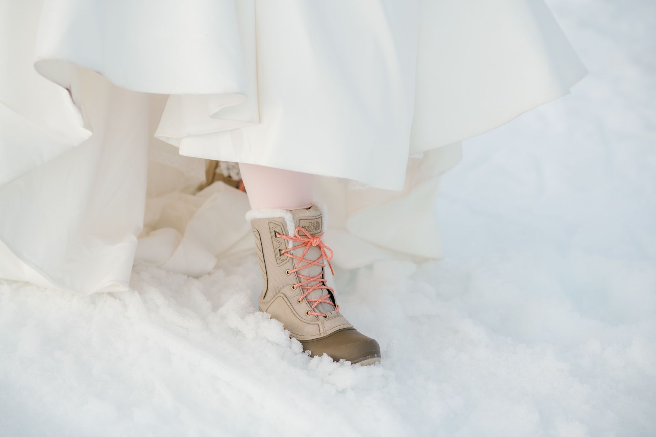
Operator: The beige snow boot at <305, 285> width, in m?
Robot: Roughly 0.118 m.
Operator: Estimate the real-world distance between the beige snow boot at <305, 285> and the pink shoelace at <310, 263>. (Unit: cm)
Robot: Roughly 3.4 cm.
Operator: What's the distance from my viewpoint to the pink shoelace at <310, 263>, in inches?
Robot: Roughly 45.7 in.
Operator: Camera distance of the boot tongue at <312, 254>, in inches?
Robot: Roughly 46.0 in.
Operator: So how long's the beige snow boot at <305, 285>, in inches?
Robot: Roughly 10.3 in.
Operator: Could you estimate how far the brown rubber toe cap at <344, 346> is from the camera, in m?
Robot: Roughly 1.084 m.
